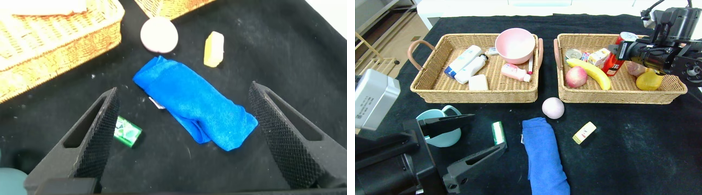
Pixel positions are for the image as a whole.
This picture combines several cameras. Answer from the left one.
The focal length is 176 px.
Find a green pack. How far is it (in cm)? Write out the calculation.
Location: (127, 132)
Endpoints: (119, 140), (131, 122)
Apparent size = sqrt((131 - 119)^2 + (140 - 122)^2) = 22 px
Actual size: about 3.0 cm
Depth = focal length * actual size / apparent size = 176 * 3.0 / 22 = 24.0 cm
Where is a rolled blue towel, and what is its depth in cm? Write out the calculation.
Location: (196, 103)
Endpoints: (142, 67), (243, 141)
Apparent size = sqrt((243 - 142)^2 + (141 - 67)^2) = 125 px
Actual size: about 19.9 cm
Depth = focal length * actual size / apparent size = 176 * 19.9 / 125 = 28.0 cm
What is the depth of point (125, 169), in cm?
25.1
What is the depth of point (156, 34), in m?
0.323
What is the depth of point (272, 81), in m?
0.400
